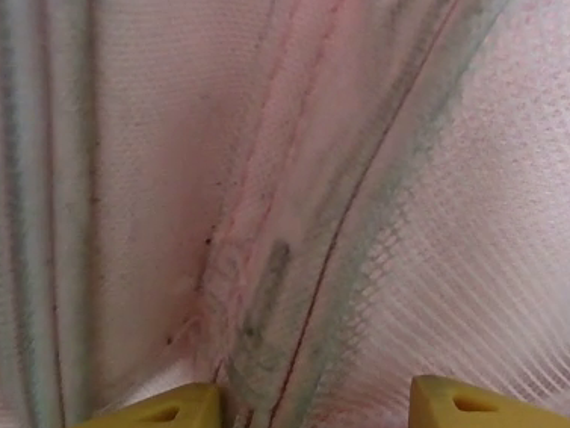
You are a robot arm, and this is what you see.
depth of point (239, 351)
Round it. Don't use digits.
four inches
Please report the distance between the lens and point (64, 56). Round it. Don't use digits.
three inches
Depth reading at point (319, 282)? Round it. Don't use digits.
three inches
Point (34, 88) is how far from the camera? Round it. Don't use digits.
three inches
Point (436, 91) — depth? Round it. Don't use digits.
three inches
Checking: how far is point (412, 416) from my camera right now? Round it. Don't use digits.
three inches
